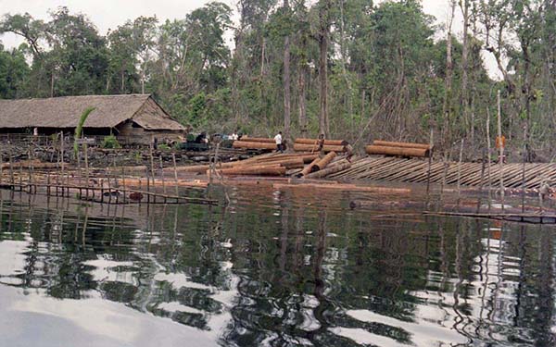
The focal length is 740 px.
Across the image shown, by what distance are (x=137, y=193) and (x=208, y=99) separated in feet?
101

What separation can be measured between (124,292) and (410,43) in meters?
38.8

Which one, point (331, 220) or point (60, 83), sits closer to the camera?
point (331, 220)

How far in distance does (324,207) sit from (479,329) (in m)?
11.0

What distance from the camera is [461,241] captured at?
39.2 feet

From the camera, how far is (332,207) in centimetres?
1730

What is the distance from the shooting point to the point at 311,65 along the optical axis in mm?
48344

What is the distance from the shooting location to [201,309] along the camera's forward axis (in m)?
6.70

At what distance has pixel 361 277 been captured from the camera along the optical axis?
27.8ft

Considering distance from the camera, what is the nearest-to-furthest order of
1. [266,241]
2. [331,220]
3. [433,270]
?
1. [433,270]
2. [266,241]
3. [331,220]

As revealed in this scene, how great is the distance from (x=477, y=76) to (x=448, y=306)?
3496 cm

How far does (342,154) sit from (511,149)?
7046 mm

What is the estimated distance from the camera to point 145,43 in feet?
190

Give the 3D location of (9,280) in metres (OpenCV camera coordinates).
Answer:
(-2.82, 1.13, 7.75)

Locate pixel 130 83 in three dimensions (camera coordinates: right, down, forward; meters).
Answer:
(-11.16, -6.78, 55.59)

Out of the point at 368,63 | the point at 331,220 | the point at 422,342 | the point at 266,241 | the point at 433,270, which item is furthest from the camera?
the point at 368,63

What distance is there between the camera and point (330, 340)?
19.0 feet

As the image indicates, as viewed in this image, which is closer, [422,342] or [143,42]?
[422,342]

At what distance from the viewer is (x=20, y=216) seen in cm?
1377

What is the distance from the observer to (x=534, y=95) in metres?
32.7

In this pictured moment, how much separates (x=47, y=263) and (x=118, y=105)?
35.8m

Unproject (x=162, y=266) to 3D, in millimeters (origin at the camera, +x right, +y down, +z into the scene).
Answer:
(-1363, 1106, 8703)

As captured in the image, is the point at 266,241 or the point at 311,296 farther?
the point at 266,241
